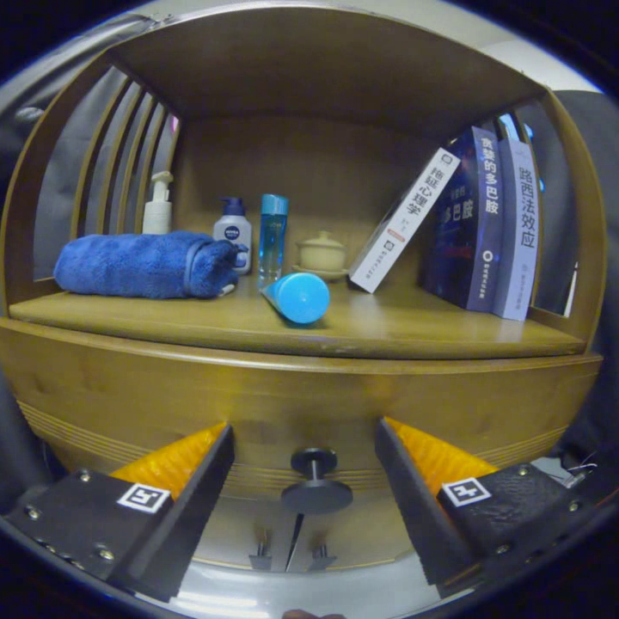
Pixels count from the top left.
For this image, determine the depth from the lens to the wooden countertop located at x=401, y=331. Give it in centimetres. Looks like 17.9 centimetres.
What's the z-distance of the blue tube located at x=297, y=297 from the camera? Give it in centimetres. About 16.2 centimetres.
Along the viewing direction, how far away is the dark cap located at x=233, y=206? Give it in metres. Looks like 0.397 metres.
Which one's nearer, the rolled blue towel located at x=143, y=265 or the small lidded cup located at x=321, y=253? The rolled blue towel, I think.
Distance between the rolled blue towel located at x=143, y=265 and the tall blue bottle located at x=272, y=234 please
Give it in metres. 0.238 metres
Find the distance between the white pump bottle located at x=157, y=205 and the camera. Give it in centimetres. Depth: 36.1 centimetres.
